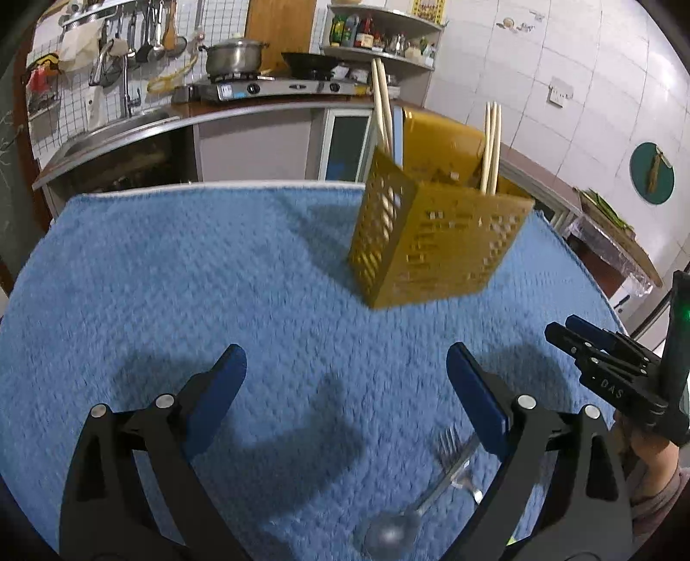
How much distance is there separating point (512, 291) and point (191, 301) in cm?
37.8

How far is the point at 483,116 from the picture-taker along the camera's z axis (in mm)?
1276

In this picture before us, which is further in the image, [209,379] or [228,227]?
[228,227]

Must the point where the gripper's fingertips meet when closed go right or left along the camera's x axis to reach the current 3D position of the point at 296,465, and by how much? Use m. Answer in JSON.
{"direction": "left", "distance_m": 0.032}

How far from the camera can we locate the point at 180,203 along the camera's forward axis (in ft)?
1.030

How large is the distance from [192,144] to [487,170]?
3.002 feet

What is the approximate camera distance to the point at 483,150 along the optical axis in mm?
238

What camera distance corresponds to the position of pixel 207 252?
26.1 cm

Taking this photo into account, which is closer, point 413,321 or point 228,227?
point 413,321

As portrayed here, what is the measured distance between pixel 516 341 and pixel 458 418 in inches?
5.04

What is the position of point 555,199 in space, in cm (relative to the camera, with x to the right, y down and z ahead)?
(82.3, -29.7, 76.6)

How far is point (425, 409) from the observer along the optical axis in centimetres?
18.6

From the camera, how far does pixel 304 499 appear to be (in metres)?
0.126

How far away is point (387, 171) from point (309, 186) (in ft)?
0.710

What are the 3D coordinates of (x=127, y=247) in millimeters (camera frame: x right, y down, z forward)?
(-261, -34, 242)

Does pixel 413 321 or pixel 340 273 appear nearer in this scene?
pixel 413 321

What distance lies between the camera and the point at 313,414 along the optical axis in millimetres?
171

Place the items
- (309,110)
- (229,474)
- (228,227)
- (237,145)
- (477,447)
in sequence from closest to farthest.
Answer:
(229,474) → (477,447) → (228,227) → (237,145) → (309,110)

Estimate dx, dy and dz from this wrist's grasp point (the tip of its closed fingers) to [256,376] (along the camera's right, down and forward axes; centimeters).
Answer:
(-6.6, 4.2, 5.2)

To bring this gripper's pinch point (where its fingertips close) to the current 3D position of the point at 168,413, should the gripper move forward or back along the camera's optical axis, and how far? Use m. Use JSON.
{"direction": "back", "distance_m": 0.070}

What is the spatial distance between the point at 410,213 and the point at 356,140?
4.288 feet

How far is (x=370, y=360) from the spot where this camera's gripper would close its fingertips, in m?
0.090

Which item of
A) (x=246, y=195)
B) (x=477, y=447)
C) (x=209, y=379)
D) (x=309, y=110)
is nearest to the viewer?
(x=209, y=379)

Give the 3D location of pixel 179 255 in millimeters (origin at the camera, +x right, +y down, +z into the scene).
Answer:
(-179, -22, 250)

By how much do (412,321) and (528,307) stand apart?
7.38 inches

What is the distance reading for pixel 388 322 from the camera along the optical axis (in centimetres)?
24.1

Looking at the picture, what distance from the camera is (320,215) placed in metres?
0.343
